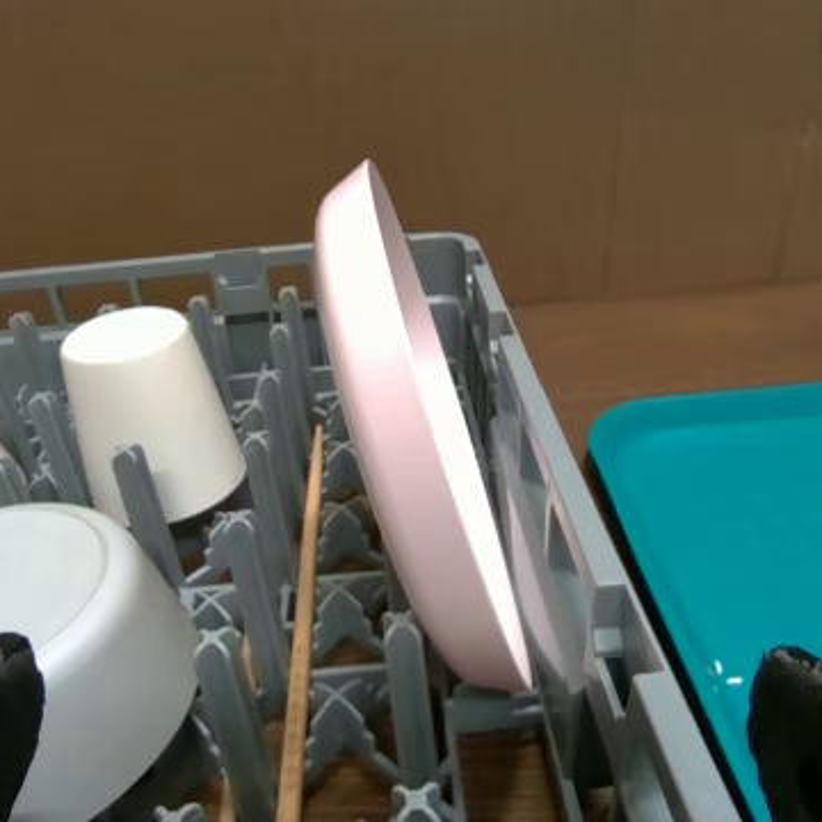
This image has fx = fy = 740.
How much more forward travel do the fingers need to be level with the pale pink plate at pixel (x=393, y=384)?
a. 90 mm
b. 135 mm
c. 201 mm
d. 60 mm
a
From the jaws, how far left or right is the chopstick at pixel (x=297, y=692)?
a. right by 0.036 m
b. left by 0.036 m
b
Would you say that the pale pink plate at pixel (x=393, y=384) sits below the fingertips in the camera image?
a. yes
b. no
b
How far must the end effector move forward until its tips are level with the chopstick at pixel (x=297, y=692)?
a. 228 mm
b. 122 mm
b
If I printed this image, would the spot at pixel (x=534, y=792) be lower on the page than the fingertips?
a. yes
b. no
a
